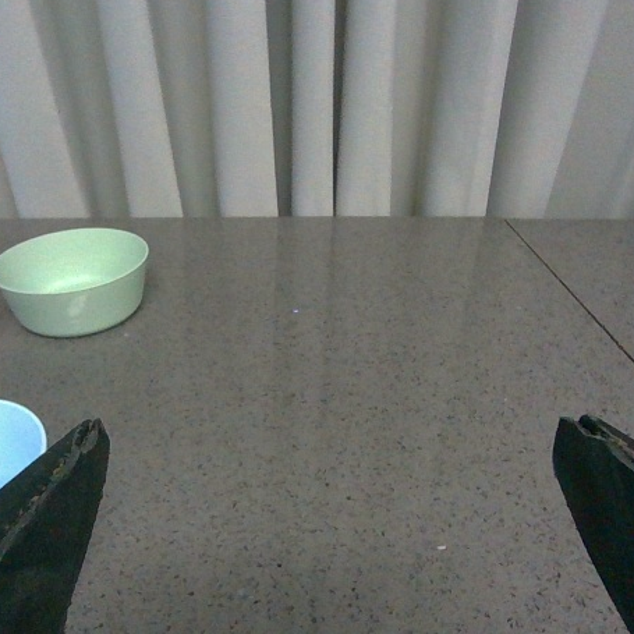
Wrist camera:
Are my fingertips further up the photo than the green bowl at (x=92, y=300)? no
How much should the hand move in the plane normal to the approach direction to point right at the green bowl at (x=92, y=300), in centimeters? left: 13.6, down: 12.5
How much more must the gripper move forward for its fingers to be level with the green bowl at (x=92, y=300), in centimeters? 26.9
